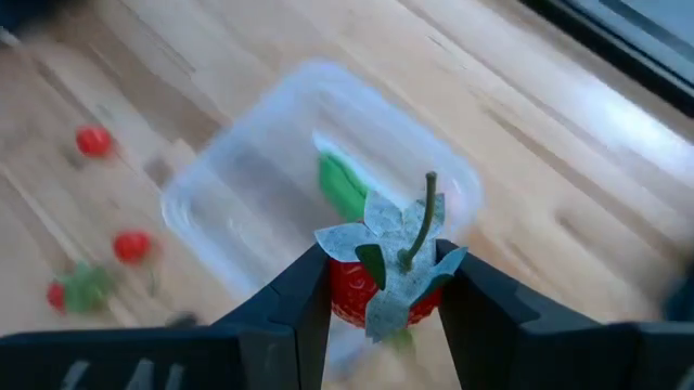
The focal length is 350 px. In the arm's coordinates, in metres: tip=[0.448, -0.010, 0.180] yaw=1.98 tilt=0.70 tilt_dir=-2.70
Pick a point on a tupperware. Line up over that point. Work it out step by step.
Tupperware: pixel (249, 185)
Spot straight below the gripper: (388, 256)
Gap right in the image ≈ -0.108 m
Gap up in the image ≈ 0.093 m
Image right, in the arm's axes = (cos(yaw), sin(yaw)) = (cos(1.98), sin(1.98)) = (-0.398, 0.917)
Image up, in the arm's axes = (-sin(yaw), cos(yaw)) = (-0.917, -0.398)
Move = gap right × image right + gap up × image up = -0.108 × (-0.398, 0.917) + 0.093 × (-0.917, -0.398) = (-0.042, -0.136) m
Goal = tip + move = (0.448, -0.010) + (-0.042, -0.136) = (0.406, -0.146) m
Length of the move = √((-0.042)² + (-0.136)²) = 0.142 m
Lined up to begin with (within 0.02 m)? 0.142 ≥ 0.02, so no
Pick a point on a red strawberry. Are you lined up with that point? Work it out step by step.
Red strawberry: pixel (373, 275)
Spot straight below the gripper: (388, 256)
Gap right in the image ≈ -0.005 m
Gap up in the image ≈ -0.009 m
Image right, in the arm's axes = (cos(yaw), sin(yaw)) = (cos(1.98), sin(1.98)) = (-0.398, 0.917)
Image up, in the arm's axes = (-sin(yaw), cos(yaw)) = (-0.917, -0.398)
Move = gap right × image right + gap up × image up = -0.005 × (-0.398, 0.917) + (-0.009) × (-0.917, -0.398) = (0.010, -0.001) m
Goal = tip + move = (0.448, -0.010) + (0.010, -0.001) = (0.458, -0.011) m
Length of the move = √(0.010² + (-0.001)²) = 0.010 m
Lined up (within 0.02 m)? 0.010 < 0.02, so yes
